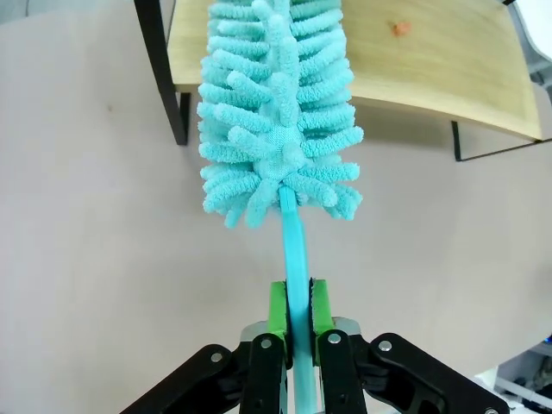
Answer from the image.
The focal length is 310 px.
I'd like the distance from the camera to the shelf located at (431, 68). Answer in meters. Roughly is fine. About 0.23 m
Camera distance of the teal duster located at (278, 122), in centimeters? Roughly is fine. About 11 cm
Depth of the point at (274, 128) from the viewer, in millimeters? About 114 mm
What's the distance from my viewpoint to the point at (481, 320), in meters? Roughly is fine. About 0.45 m
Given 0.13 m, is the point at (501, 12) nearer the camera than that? No
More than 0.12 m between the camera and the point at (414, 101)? Yes
